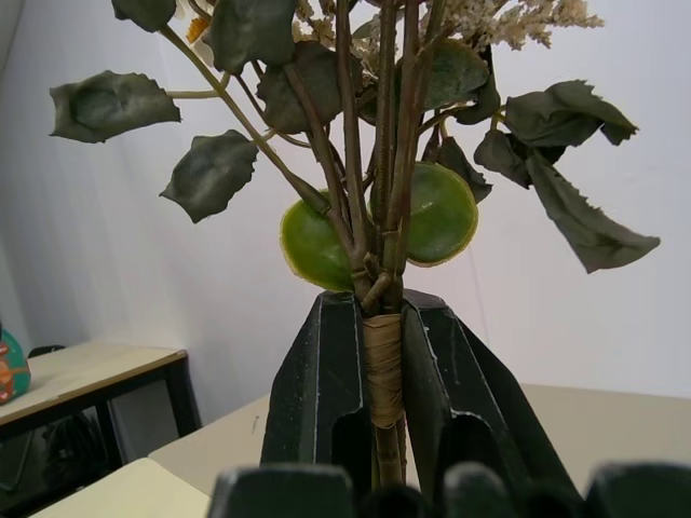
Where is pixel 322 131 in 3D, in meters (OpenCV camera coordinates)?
(-0.004, -0.027, 0.089)

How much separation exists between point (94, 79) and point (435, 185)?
0.265 feet

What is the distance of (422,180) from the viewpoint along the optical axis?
9.6 cm

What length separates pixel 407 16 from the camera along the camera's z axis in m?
0.086

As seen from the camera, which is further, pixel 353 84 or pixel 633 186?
pixel 633 186

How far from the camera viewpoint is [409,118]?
0.088 metres

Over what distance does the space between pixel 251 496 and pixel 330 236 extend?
58 mm

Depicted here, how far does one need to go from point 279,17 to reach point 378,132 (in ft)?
0.101

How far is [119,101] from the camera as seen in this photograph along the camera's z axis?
3.83 inches

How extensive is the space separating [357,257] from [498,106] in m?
0.055

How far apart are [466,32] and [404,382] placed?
0.076m

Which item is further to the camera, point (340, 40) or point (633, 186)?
point (633, 186)

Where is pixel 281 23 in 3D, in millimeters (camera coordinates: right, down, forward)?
(-12, -48, 86)

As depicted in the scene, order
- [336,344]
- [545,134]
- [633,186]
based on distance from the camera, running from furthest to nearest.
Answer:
1. [633,186]
2. [545,134]
3. [336,344]

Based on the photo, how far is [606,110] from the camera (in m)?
0.104

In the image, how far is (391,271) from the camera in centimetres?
9.1

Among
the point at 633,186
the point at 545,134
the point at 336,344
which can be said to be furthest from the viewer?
the point at 633,186

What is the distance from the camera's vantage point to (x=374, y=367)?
8.6cm

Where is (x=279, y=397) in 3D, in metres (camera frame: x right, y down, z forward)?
(-0.009, 0.022, 0.066)

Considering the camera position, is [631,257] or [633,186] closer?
[631,257]

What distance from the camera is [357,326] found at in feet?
0.252

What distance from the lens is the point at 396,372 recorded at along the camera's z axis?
8.7 cm

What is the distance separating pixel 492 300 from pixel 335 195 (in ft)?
1.854
